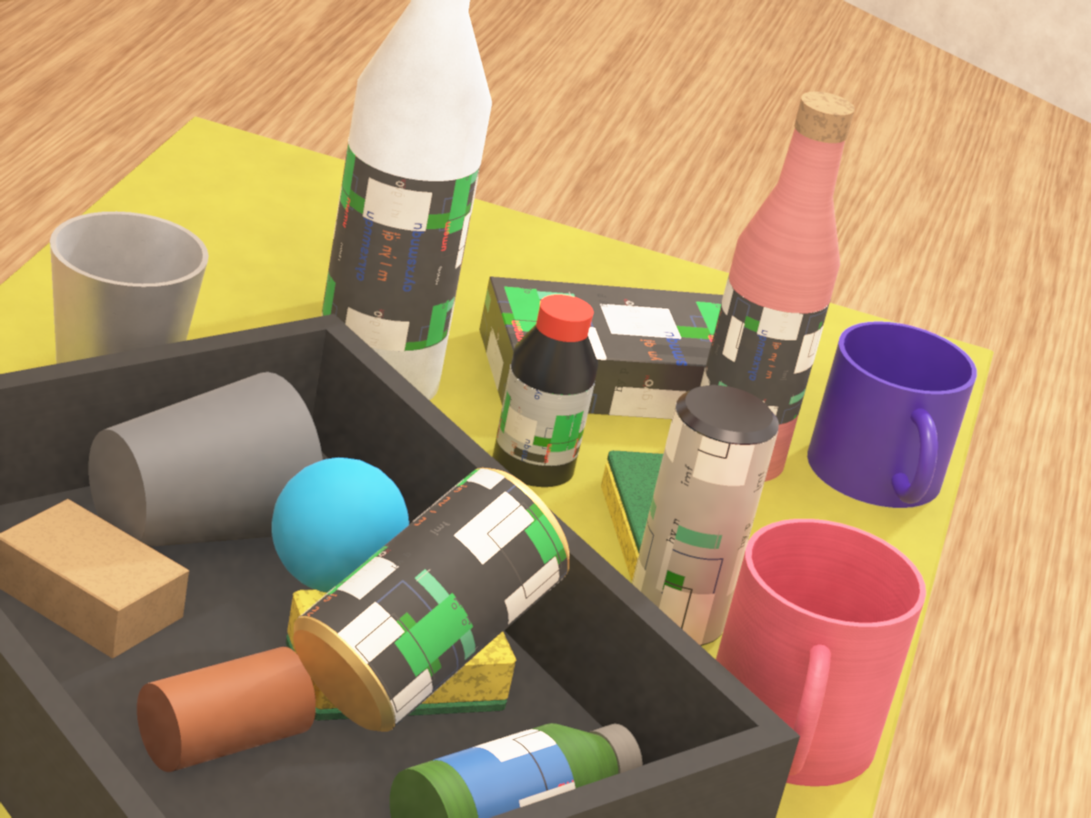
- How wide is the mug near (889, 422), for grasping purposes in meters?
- 0.08 meters
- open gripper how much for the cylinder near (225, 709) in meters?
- 0.04 meters
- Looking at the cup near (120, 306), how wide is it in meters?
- 0.08 meters
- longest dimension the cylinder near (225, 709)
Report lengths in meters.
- 0.08 meters
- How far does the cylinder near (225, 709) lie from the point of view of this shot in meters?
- 1.09 meters
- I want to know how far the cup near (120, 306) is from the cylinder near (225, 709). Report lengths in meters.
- 0.28 meters
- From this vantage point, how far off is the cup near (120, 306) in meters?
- 1.28 meters
